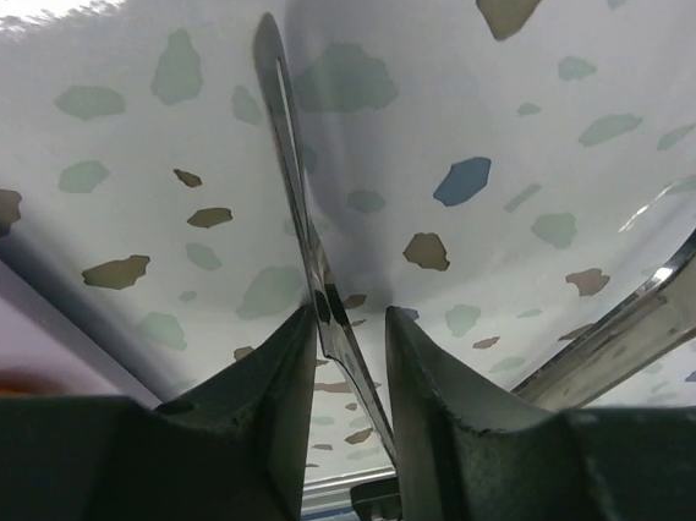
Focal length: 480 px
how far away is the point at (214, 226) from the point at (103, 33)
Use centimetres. 4.8 centimeters
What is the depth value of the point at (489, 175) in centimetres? 11.5 centimeters
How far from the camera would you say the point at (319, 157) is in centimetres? 10.4 centimeters
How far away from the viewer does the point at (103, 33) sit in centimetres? 7.8 centimeters
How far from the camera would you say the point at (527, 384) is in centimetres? 21.1 centimeters
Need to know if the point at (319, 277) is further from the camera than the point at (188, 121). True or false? True
